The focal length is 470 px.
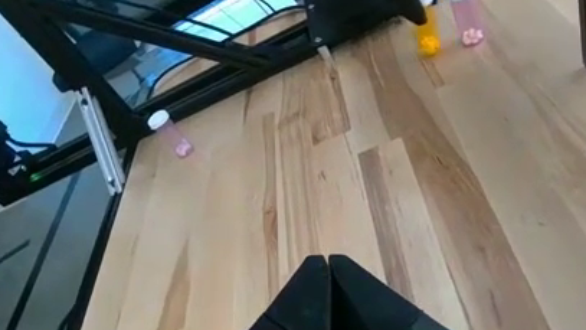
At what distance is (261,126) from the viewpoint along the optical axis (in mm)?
559

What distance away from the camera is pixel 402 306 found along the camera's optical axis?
0.08 meters

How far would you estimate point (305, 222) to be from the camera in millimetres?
413

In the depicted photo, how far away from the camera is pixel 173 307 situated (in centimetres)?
41.6

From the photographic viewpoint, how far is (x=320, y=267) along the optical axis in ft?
0.31

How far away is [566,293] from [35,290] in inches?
90.86

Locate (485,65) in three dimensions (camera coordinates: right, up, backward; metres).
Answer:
(0.182, 0.093, -0.448)

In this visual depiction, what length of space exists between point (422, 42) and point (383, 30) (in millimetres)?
79

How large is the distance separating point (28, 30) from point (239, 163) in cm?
30.9

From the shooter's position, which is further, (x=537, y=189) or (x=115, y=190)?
(x=115, y=190)

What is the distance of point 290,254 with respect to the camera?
0.40 meters

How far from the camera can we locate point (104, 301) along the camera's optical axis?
0.47 meters

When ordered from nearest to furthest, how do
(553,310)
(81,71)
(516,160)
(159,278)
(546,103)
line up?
(553,310) < (516,160) < (546,103) < (159,278) < (81,71)

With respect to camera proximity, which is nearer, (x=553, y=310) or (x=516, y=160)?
(x=553, y=310)

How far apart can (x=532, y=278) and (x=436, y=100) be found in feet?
0.68

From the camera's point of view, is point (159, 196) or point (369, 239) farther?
point (159, 196)

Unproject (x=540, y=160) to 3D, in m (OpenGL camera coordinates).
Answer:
(0.182, 0.003, -0.345)

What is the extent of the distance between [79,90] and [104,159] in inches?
3.85

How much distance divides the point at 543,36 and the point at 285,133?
0.27 meters

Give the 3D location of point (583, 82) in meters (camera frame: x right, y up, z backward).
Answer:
(0.233, 0.065, -0.378)

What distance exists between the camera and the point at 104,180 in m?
0.65

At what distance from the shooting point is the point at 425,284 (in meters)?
0.32

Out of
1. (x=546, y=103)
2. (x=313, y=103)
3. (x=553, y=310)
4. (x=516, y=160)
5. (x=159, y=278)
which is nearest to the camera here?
(x=553, y=310)
